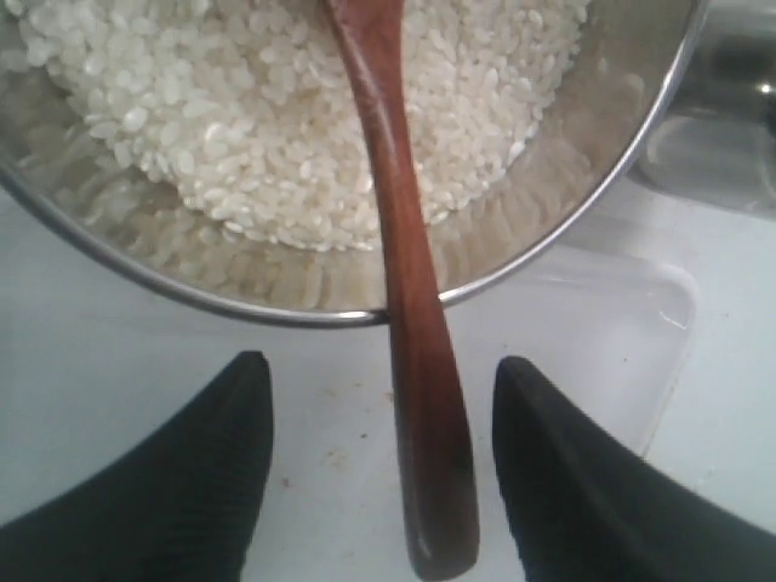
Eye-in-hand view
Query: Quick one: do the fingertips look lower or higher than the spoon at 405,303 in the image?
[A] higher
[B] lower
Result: [B]
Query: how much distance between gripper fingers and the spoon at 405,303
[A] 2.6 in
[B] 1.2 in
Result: [B]
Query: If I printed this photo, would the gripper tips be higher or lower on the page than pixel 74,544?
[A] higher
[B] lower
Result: [A]
